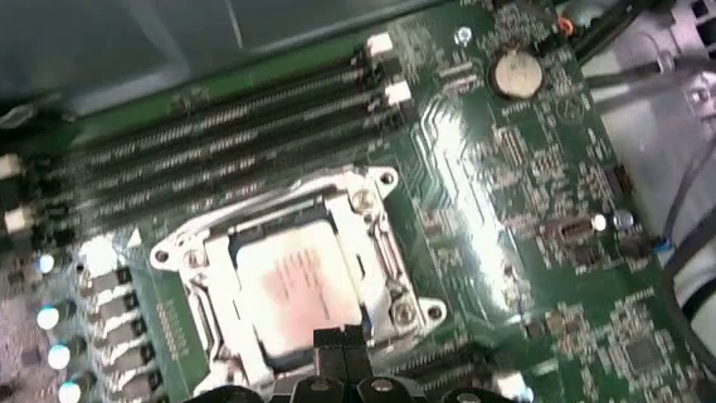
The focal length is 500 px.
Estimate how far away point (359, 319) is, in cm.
18.9
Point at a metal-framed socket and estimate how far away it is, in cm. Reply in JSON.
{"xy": [190, 260], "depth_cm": 19.3}
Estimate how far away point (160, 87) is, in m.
0.202
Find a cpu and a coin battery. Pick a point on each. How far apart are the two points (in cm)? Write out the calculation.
Cpu: at (295, 287), depth ≈ 18.9 cm
Coin battery: at (517, 73), depth ≈ 20.5 cm
Gap in the image plane ≈ 12.4 cm
Depth gap = 20.5 - 18.9 = 1.6 cm
Total distance = √(gap in the image plane² + depth gap²) = √(12.4² + 1.6²) = 12.5 cm
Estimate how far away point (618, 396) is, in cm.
19.6
